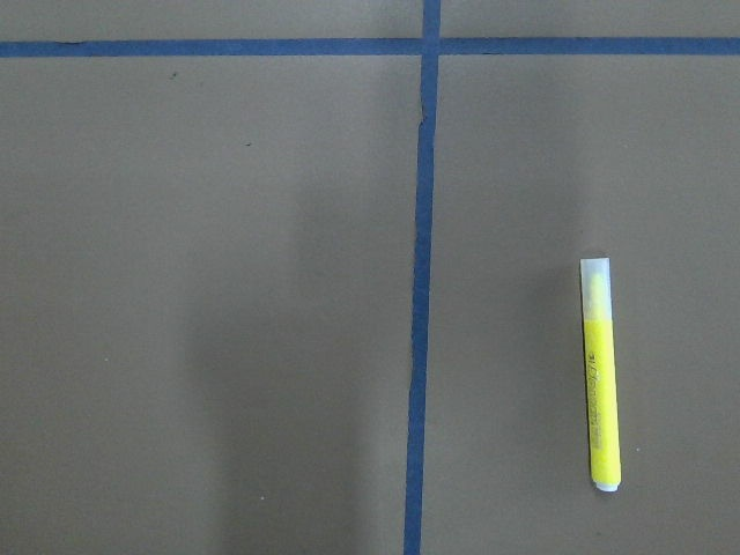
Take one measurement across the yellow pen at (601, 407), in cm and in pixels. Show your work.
Physical size: about 13.3 cm
Edges: (594, 259), (606, 490)
Size in pixels = sqrt((606 - 594)^2 + (490 - 259)^2) = 231 px
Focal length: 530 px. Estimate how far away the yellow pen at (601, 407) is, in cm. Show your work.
Depth = focal length * physical size / size in pixels = 530 * 13.3 / 231 = 30.5 cm
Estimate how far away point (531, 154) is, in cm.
31.8
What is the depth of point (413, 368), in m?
0.32
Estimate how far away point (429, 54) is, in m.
0.32
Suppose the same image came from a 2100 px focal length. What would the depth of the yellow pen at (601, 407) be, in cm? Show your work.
Depth = focal length * physical size / size in pixels = 2100 * 13.3 / 231 = 120.9 cm
